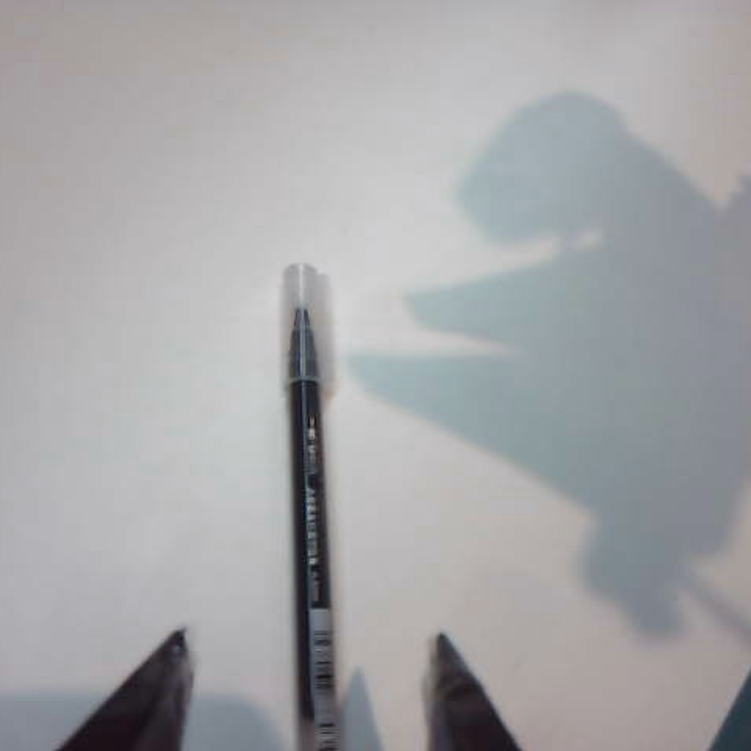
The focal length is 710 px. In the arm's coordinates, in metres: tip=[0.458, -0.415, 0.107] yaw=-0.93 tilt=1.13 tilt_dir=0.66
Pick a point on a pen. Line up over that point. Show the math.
Pen: at (305, 518)
Spot straight below the gripper: (331, 732)
Error right in the picture ≈ -0.008 m
Error up in the picture ≈ 0.041 m
Picture right, in the arm's axes = (cos(yaw), sin(yaw)) = (cos(-0.93), sin(-0.93)) = (0.598, -0.802)
Picture up, in the arm's axes = (-sin(yaw), cos(yaw)) = (0.802, 0.598)
Move = error right × picture right + error up × picture up = -0.008 × (0.598, -0.802) + 0.041 × (0.802, 0.598) = (0.028, 0.031) m
New position = tip + move = (0.458, -0.415) + (0.028, 0.031) = (0.486, -0.384) m
Length of the move = √(0.028² + 0.031²) = 0.042 m
Lined up to begin with (within 0.02 m)? 0.042 ≥ 0.02, so no
